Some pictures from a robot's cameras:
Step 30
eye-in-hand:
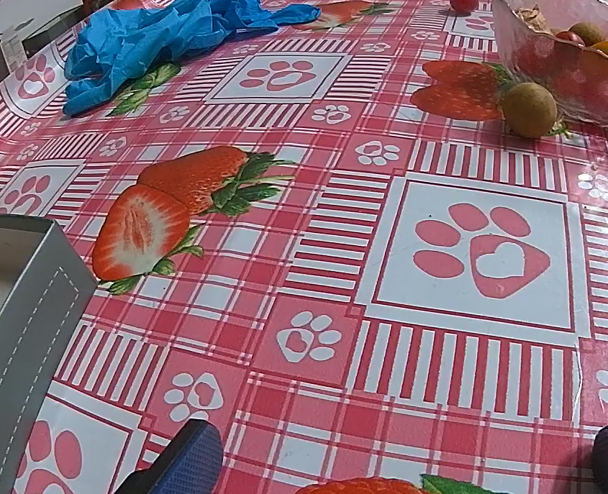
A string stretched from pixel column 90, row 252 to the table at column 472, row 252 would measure 0.158 m.
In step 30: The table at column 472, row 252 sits 0.144 m from the camera.
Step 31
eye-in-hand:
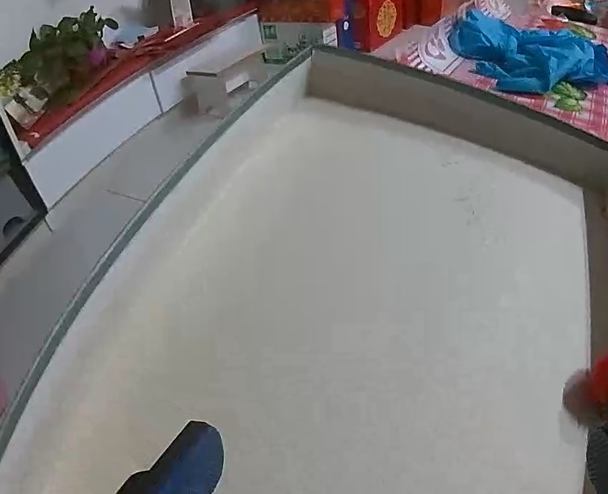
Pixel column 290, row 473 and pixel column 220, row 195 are 0.130 m apart.
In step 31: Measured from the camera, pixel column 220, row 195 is 0.212 m away.
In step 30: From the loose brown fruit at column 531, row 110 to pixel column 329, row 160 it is 0.093 m.
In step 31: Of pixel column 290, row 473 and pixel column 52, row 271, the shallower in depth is pixel column 290, row 473.
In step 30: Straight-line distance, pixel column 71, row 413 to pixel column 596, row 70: 0.247 m.
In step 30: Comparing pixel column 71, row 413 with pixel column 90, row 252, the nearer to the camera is pixel column 71, row 413.
